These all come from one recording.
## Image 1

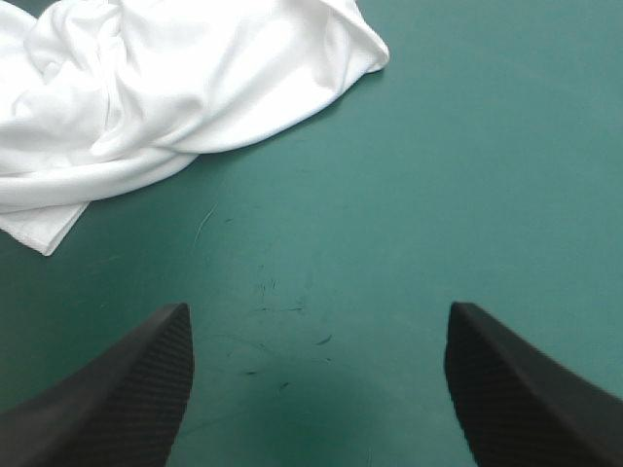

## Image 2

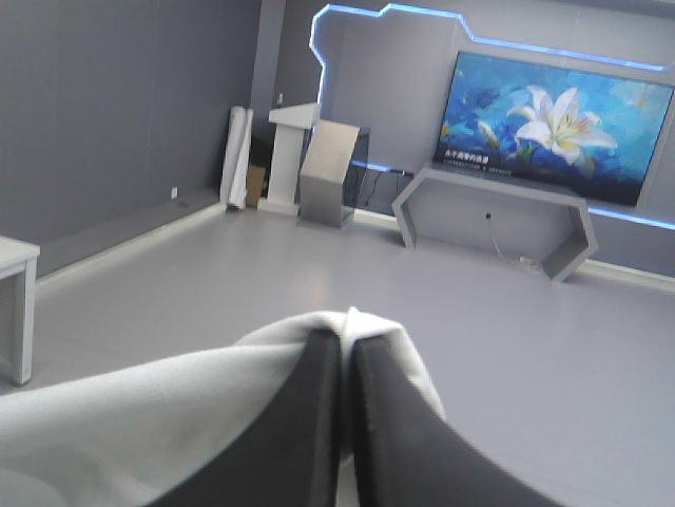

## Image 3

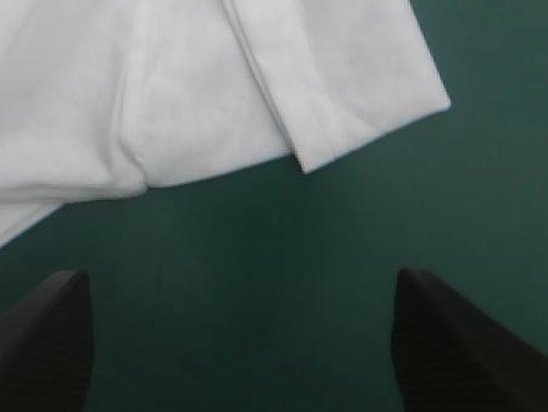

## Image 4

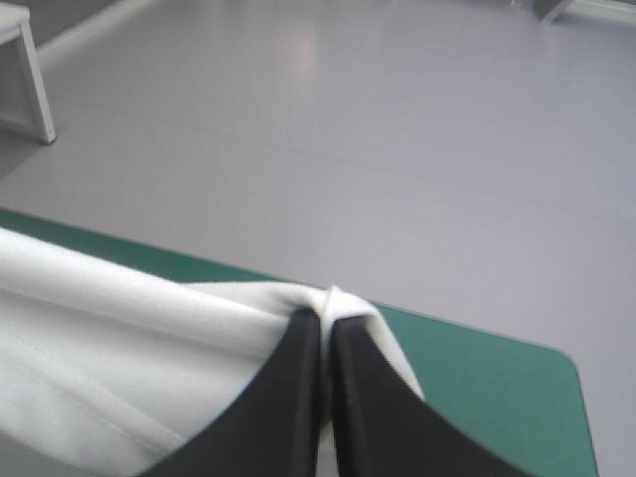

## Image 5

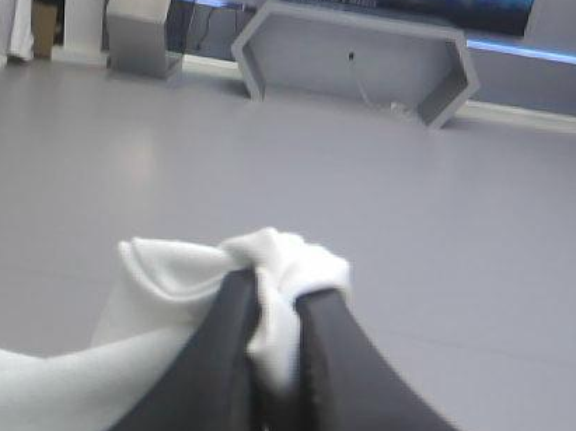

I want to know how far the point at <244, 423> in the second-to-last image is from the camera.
3 inches

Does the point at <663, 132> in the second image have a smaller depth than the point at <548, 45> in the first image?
no

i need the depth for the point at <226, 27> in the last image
217 inches

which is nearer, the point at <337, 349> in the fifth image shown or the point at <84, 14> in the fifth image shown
the point at <337, 349> in the fifth image shown

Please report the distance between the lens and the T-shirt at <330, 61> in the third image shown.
10 inches

